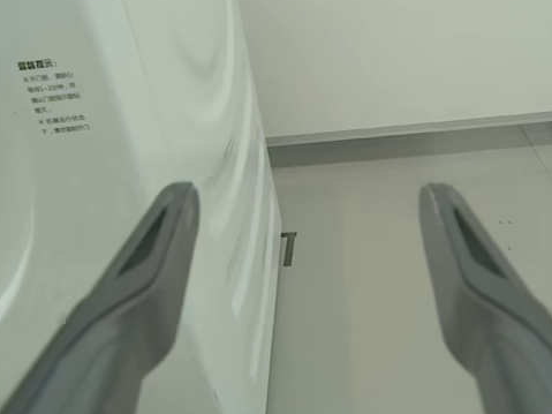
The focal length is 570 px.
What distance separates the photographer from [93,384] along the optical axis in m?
0.067

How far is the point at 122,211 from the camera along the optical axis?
34.8 cm

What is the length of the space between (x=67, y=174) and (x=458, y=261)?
290 mm

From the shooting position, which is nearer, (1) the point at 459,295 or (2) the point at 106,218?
(1) the point at 459,295

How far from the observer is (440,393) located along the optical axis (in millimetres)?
628

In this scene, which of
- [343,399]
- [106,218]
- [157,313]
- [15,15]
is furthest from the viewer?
[343,399]

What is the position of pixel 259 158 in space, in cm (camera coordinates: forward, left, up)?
(75.1, 2.7, 6.6)

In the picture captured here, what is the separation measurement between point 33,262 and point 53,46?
0.495ft

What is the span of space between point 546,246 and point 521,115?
266 millimetres

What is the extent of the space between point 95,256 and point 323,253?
526 millimetres

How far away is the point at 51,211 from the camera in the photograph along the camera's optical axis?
1.146ft

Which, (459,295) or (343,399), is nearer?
(459,295)

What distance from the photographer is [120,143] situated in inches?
12.73

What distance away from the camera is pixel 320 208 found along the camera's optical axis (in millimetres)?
960

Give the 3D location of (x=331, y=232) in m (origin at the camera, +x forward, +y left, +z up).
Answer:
(0.900, -0.082, -0.039)

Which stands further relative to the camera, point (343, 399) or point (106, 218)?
point (343, 399)

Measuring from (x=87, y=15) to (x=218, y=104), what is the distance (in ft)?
0.810

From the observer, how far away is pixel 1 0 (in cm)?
28.2

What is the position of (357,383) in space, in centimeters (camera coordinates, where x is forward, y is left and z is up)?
(65.6, -9.0, -20.3)

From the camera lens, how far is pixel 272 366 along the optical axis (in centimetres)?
69.7

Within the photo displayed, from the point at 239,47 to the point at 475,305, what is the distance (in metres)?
0.624

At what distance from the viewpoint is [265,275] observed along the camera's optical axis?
0.700m

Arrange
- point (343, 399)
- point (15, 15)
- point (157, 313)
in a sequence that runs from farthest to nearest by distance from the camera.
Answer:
point (343, 399), point (15, 15), point (157, 313)
